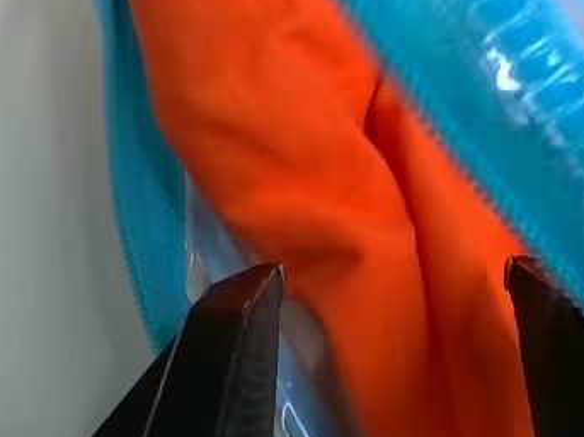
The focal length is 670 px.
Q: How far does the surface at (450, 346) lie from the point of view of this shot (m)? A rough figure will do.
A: 0.10 meters
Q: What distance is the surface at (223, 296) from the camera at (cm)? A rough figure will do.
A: 8 centimeters
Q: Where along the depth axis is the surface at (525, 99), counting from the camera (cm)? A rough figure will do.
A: 6 centimeters
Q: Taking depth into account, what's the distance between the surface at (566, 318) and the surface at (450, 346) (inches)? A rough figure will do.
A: 1 inch
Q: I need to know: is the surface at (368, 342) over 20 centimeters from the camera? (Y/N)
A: N
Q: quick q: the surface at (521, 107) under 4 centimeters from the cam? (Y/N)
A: N
